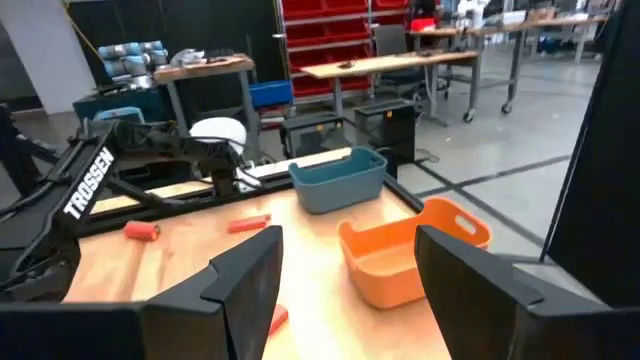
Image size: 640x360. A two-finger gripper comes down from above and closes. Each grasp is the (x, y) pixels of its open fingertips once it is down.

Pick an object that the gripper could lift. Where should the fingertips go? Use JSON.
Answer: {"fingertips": [[350, 283], [419, 287]]}

